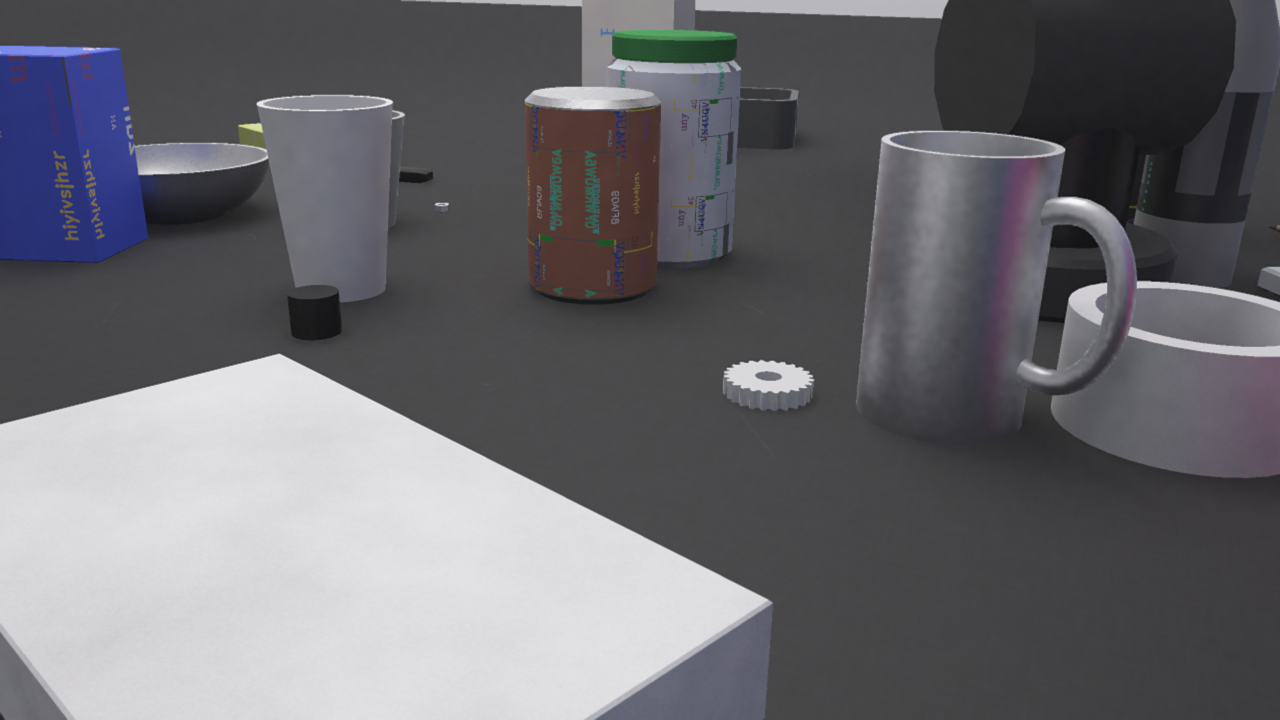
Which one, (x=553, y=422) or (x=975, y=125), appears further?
(x=975, y=125)

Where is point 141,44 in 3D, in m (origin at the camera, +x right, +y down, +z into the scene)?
(-1.118, -0.708, 2.344)

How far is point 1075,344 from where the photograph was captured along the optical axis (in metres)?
0.418

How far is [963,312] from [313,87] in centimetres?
139.3

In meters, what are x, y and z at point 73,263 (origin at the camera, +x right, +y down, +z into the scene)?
(-0.344, -0.059, 0.635)

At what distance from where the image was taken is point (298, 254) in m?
0.563

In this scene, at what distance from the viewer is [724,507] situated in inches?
14.15

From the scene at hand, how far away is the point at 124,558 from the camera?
0.257 m

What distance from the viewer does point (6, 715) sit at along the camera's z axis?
249mm

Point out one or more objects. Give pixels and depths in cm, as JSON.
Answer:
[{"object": "gear", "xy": [768, 385], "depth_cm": 44.5}, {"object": "cup", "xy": [332, 187], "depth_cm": 54.3}]

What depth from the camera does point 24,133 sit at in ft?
2.003

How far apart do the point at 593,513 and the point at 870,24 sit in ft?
13.350

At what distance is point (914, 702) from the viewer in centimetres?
26.5

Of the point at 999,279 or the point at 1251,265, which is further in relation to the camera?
the point at 1251,265

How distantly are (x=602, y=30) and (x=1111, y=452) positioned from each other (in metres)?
0.737

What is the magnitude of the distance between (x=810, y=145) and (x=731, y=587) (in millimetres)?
939

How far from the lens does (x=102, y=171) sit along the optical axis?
63.7 cm

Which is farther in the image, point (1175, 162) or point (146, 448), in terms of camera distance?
point (1175, 162)
